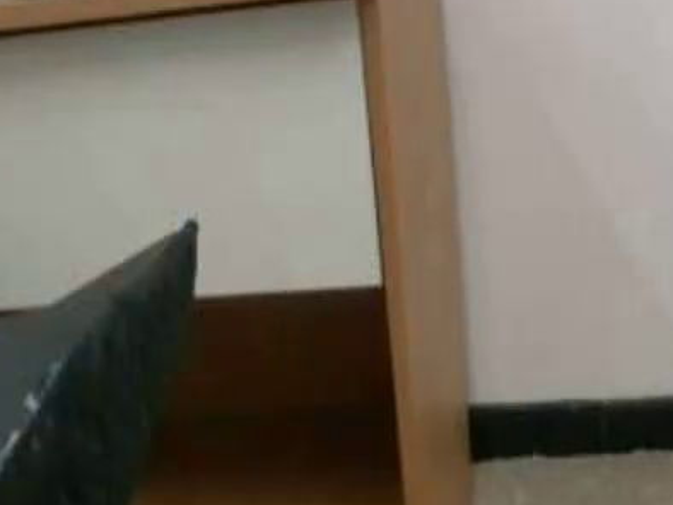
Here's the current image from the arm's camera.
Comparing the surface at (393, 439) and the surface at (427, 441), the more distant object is the surface at (393, 439).
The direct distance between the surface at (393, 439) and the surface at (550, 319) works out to 198 mm.
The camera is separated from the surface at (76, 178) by 608 mm.
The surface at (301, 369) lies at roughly 957 mm from the camera.
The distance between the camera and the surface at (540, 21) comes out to 818 mm.
